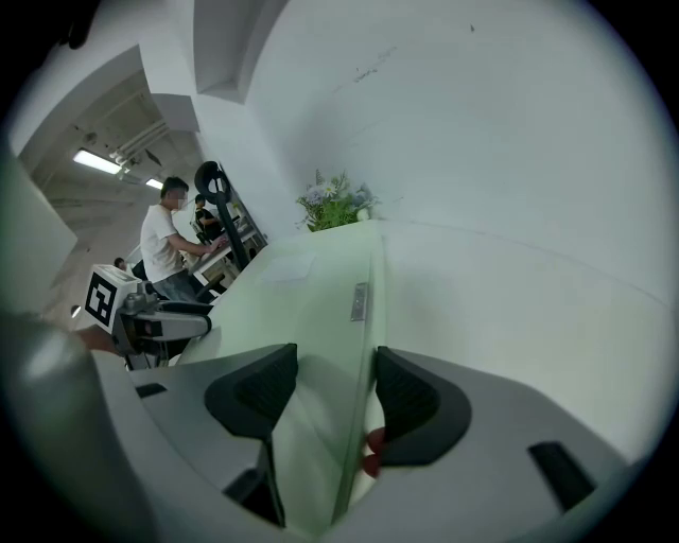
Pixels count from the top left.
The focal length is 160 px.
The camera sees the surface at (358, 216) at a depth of 13.4 inches.
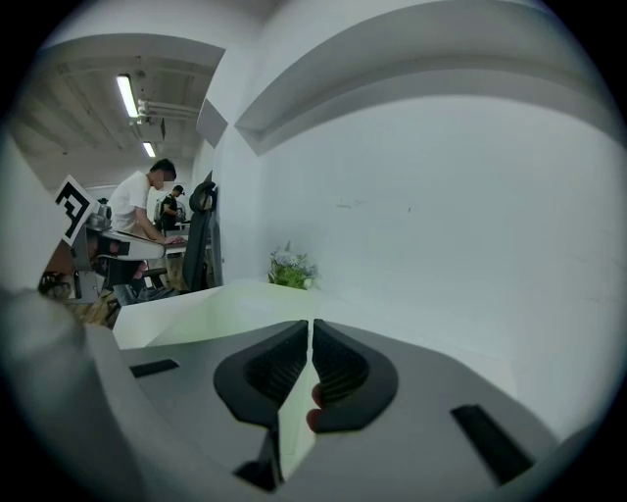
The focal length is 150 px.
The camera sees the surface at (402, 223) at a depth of 11.7 inches.
